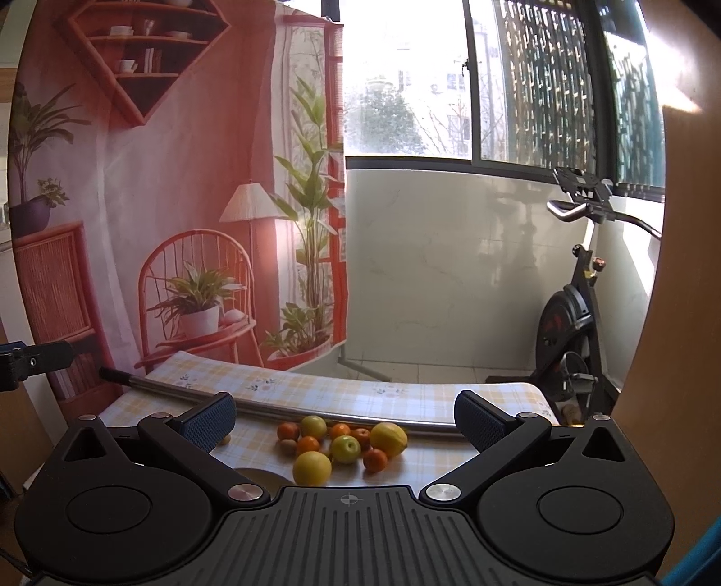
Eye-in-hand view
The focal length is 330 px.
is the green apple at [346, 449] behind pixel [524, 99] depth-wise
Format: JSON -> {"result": false}
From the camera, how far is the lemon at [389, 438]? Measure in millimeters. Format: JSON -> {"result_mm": 503}
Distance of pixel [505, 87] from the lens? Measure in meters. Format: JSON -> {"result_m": 1.333}
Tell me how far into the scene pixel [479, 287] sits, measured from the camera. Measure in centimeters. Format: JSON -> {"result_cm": 156.2}
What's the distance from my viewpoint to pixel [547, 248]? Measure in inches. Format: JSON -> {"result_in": 56.4}
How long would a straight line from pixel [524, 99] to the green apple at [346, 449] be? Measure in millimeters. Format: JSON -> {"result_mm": 1867}
